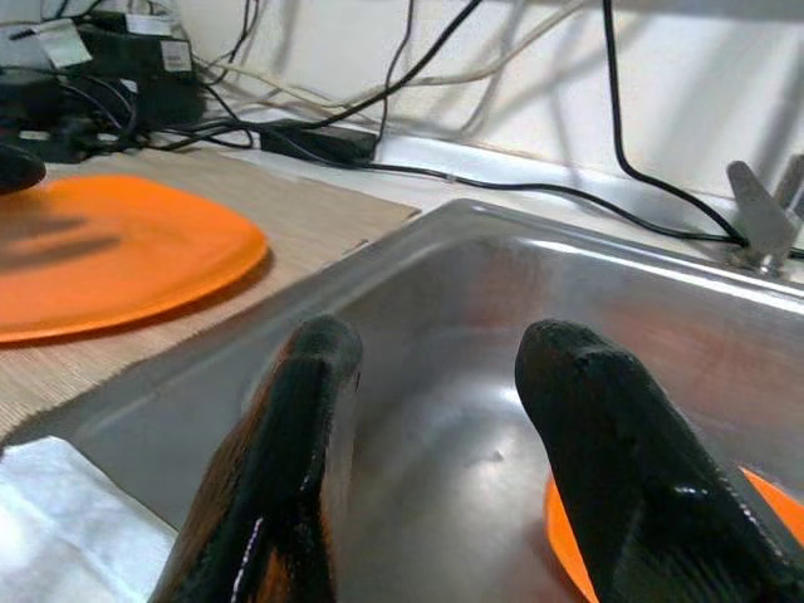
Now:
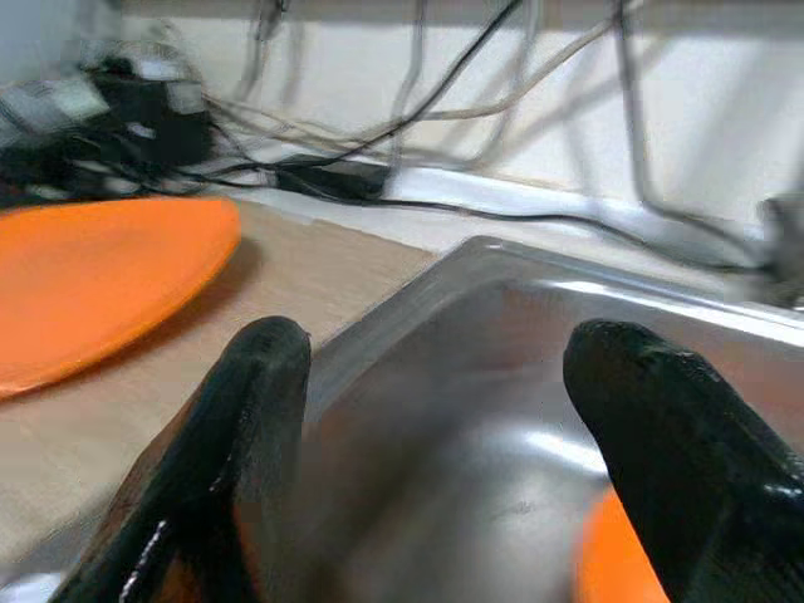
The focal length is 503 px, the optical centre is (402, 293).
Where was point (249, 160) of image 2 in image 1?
[238, 120]
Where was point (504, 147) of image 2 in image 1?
[488, 119]
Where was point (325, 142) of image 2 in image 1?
[314, 108]
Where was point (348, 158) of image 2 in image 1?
[336, 124]
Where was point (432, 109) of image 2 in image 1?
[420, 75]
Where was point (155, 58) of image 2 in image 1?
[141, 12]
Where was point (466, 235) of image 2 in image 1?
[451, 197]
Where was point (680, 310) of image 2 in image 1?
[650, 269]
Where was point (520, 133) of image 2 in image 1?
[504, 106]
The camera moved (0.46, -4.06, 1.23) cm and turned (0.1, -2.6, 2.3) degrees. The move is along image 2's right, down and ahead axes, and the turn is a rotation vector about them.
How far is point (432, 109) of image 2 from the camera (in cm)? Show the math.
Same point in image 1: (420, 75)
Lens distortion: small
With the camera's turn undone = (420, 75) rotated by (-0.1, 2.6, -2.3) degrees = (434, 75)
Parallax in y = 75 - 109 = -34 px
Pixels from centre = 75 - 293 = -218 px
Depth = (focal length * move down - pixels from centre * move ahead) / parallax = (503 * (-4.06) - (-218) * 1.23) / (-34) = (-2042.18 - (-268.14)) / (-34) = -1774.04 / (-34) = 52.2 cm
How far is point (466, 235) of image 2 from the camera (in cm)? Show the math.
Same point in image 1: (451, 197)
Lens distortion: small
With the camera's turn undone = (451, 197) rotated by (-0.1, 2.6, -2.3) degrees = (470, 195)
Parallax in y = 195 - 235 = -40 px
Pixels from centre = 195 - 293 = -98 px
Depth = (focal length * move down - pixels from centre * move ahead) / parallax = (503 * (-4.06) - (-98) * 1.23) / (-40) = (-2042.18 - (-120.54)) / (-40) = -1921.64 / (-40) = 48.0 cm
